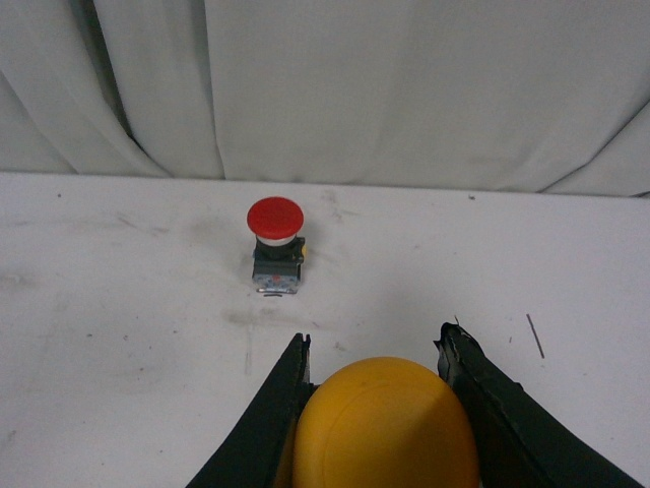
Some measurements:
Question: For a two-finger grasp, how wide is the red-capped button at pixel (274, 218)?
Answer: approximately 3.7 centimetres

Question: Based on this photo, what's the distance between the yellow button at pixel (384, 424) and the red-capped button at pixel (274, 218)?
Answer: approximately 21.1 centimetres

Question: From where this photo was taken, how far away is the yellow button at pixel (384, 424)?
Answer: approximately 7.4 centimetres

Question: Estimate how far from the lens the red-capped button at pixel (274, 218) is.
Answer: approximately 27.3 centimetres

